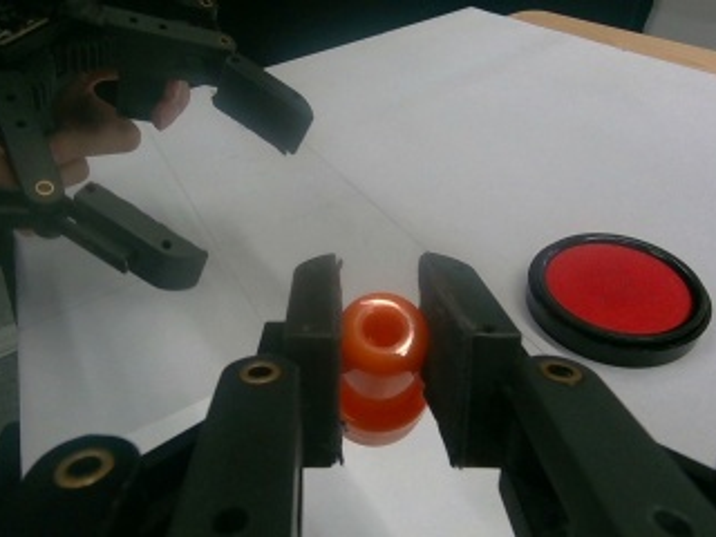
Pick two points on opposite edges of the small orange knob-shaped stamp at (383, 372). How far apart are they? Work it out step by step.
True span ≈ 3.0 cm
Edge pixels: (382, 444), (386, 294)
Span in pixels = √((386 - 382)² + (444 - 294)²) = 150 px
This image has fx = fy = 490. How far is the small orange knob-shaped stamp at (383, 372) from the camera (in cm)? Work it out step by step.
Depth = focal length × true span / span in pixels = 490 × 3.0 / 150 = 9.8 cm
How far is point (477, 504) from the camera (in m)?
0.159
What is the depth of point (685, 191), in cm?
26.7
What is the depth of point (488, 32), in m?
0.482
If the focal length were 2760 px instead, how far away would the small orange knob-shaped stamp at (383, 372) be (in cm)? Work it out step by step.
Depth = focal length × true span / span in pixels = 2760 × 3.0 / 150 = 55.2 cm
